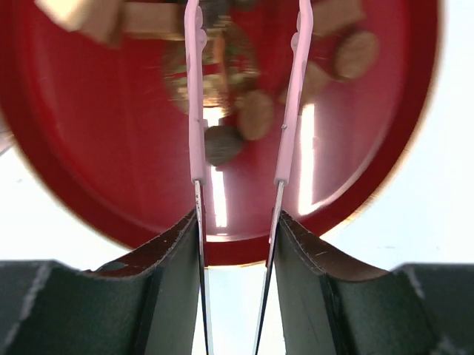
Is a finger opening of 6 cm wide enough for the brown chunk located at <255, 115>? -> yes
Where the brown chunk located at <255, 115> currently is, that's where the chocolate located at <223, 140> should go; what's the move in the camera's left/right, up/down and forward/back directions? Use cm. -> 2.3 cm to the right, then 1.7 cm up, then 0.6 cm back
